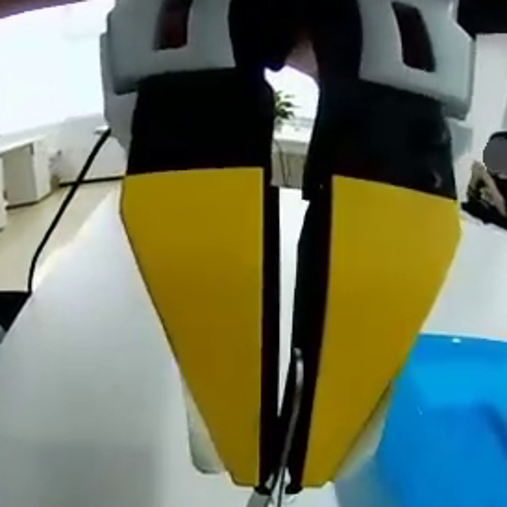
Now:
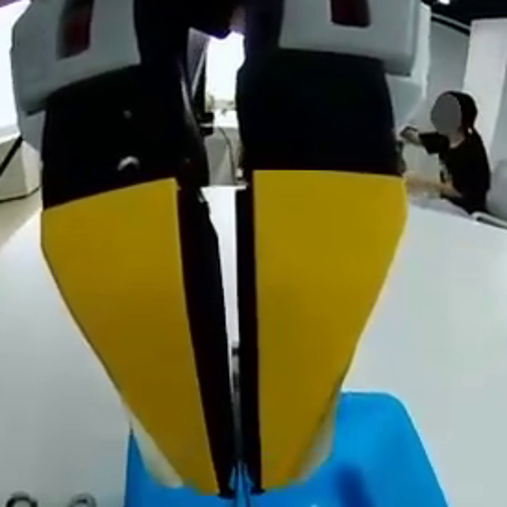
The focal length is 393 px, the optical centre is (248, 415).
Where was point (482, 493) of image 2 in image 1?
out of view
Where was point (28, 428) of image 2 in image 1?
hidden
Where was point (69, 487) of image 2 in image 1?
hidden
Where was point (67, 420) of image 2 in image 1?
hidden
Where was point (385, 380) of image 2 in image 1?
hidden
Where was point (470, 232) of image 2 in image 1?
[502, 241]
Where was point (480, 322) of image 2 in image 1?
out of view
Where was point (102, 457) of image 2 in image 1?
hidden
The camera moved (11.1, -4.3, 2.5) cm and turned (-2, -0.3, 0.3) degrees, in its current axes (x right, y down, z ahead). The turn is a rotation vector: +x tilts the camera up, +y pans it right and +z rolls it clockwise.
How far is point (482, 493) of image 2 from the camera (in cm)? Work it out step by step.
Same point in image 1: out of view, so can't triangulate
Depth ≈ 20.3 cm
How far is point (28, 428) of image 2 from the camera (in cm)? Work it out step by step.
Same point in image 1: hidden, so can't triangulate
Depth ≈ 21.4 cm
